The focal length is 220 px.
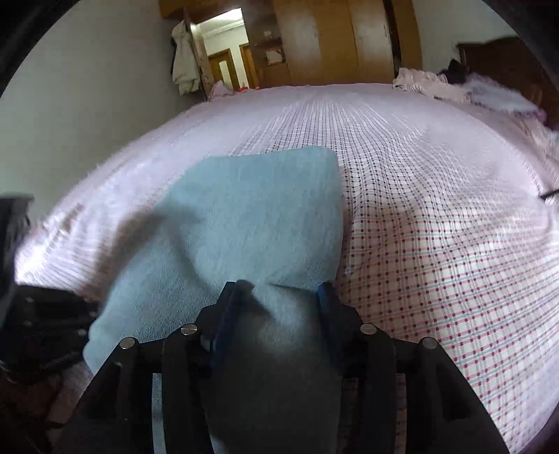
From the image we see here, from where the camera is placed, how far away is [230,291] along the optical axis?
10.3 cm

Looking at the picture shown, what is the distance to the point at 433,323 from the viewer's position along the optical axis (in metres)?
0.10

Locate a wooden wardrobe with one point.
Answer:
[335,38]

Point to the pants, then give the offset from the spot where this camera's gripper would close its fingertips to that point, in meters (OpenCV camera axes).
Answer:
(258, 209), offset (-0.018, -0.057, 0.041)

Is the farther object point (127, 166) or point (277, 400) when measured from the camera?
point (127, 166)

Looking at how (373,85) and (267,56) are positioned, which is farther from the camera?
(267,56)

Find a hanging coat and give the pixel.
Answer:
(183, 63)

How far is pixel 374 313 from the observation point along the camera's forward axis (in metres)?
0.11

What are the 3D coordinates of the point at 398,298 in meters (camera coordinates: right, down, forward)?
(0.073, 0.040, 0.115)

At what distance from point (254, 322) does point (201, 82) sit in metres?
2.94

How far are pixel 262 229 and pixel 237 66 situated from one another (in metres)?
3.65

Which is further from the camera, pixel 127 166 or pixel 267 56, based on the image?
pixel 267 56

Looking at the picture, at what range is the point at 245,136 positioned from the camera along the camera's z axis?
1.348 ft

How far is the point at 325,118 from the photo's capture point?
418 mm

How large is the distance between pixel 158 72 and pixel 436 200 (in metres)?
2.96

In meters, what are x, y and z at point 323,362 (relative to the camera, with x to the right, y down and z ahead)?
(0.021, 0.061, 0.089)

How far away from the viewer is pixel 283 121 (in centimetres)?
44.3

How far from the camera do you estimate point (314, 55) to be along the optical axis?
5.995 feet

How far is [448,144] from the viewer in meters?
0.26

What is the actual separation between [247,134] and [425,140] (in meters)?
0.35
